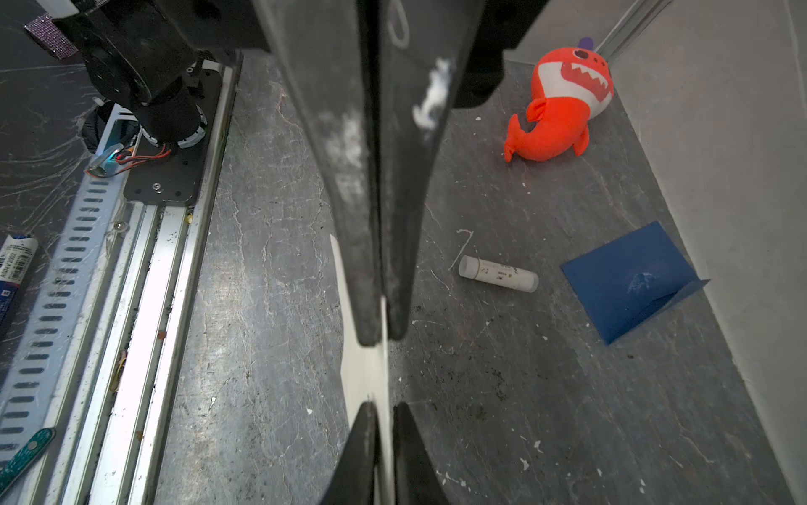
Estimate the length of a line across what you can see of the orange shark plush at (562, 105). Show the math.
True size ≈ 17.7 cm
Edges: (536, 160), (589, 50)
Size in the image = √((589 - 536)² + (160 - 50)²) = 122 px
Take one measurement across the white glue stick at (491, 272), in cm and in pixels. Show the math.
True size ≈ 10.3 cm
Edges: (459, 265), (538, 283)
Size in the image = √((538 - 459)² + (283 - 265)²) = 81 px
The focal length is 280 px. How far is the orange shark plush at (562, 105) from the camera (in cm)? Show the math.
Distance from the camera = focal length · true size / size in the image = 280 · 17.7 / 122 = 40.6 cm
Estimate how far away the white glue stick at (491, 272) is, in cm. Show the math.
Distance from the camera = focal length · true size / size in the image = 280 · 10.3 / 81 = 35.6 cm
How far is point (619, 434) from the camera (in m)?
0.332
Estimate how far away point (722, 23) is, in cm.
44.8
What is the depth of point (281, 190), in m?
0.361
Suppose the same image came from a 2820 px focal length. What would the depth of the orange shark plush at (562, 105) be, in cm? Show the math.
Distance from the camera = focal length · true size / size in the image = 2820 · 17.7 / 122 = 409.1 cm
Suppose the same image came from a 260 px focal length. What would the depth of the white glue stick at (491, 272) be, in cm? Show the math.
Distance from the camera = focal length · true size / size in the image = 260 · 10.3 / 81 = 33.1 cm
